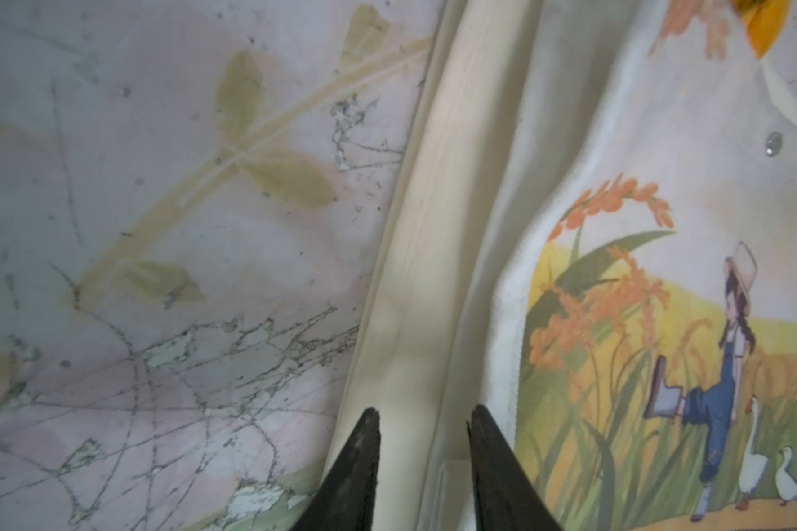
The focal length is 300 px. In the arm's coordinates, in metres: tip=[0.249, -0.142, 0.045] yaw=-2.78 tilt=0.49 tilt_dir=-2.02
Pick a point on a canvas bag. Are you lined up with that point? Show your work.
Canvas bag: at (696, 210)
Spot straight below the gripper: (400, 378)
Error right in the image ≈ 0.143 m
Error up in the image ≈ 0.061 m
Image right, in the arm's axes = (cos(yaw), sin(yaw)) = (cos(-2.78), sin(-2.78)) = (-0.935, -0.354)
Image up, in the arm's axes = (-sin(yaw), cos(yaw)) = (0.354, -0.935)
Move = error right · image right + error up · image up = 0.143 · (-0.935, -0.354) + 0.061 · (0.354, -0.935) = (-0.112, -0.108) m
Goal = tip + move = (0.249, -0.142) + (-0.112, -0.108) = (0.137, -0.250) m
Length of the move = √((-0.112)² + (-0.108)²) = 0.156 m
Lined up (within 0.02 m)? 0.156 ≥ 0.02, so no
